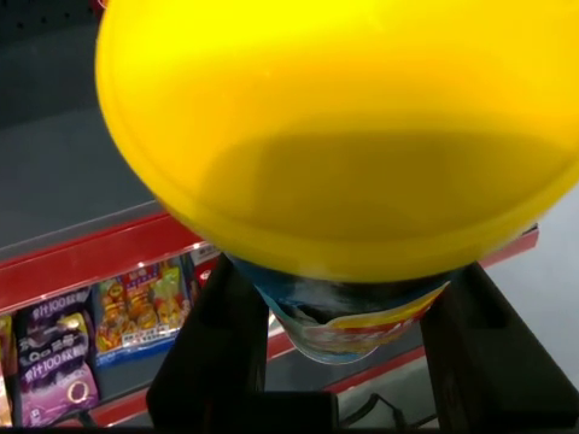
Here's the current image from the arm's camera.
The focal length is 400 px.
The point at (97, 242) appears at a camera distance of 298 millimeters.
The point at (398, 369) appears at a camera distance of 1091 millimeters.
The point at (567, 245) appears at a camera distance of 1338 millimeters.
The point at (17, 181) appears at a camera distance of 332 millimeters.
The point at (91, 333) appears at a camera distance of 667 millimeters.
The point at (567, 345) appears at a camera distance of 1153 millimeters.
